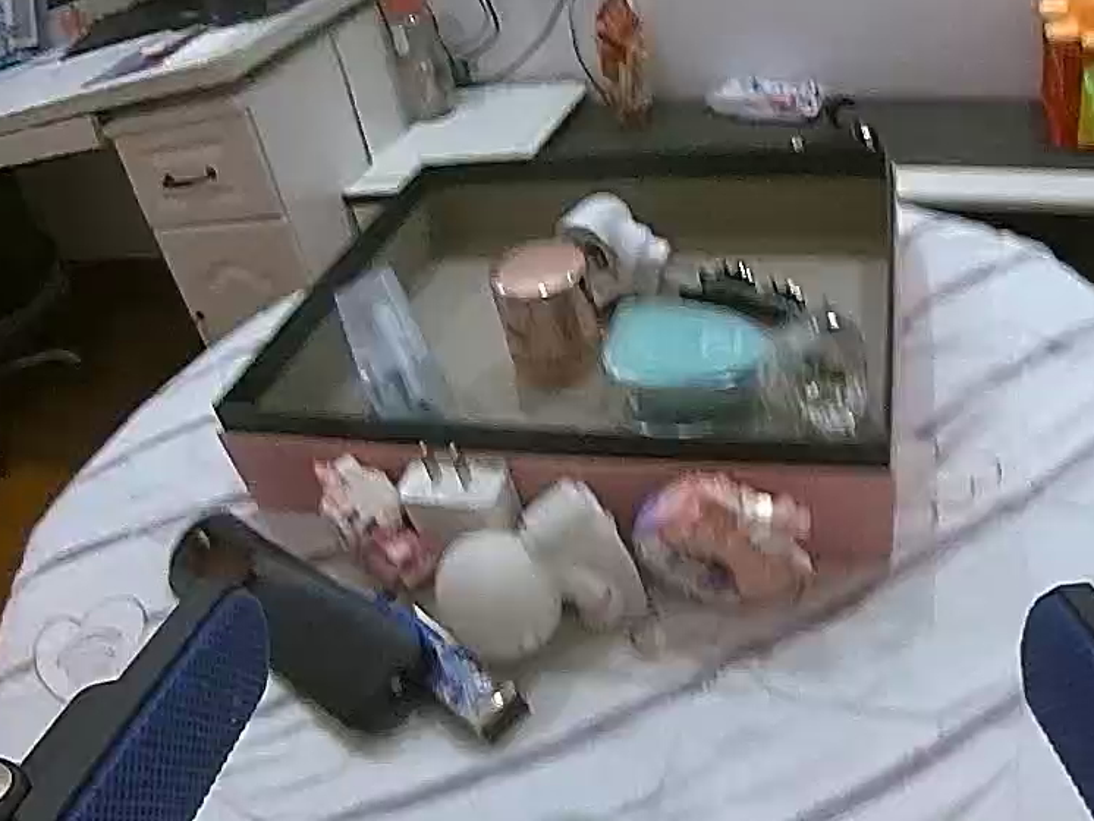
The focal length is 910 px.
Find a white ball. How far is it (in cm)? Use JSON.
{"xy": [496, 597], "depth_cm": 28.9}
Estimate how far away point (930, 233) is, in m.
0.486
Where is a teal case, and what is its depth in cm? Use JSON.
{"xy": [678, 352], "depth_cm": 37.6}
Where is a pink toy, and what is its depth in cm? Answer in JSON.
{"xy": [722, 534], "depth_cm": 28.5}
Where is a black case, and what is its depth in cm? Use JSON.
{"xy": [310, 623], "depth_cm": 30.4}
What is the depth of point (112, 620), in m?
0.333
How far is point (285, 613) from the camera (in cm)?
30.9
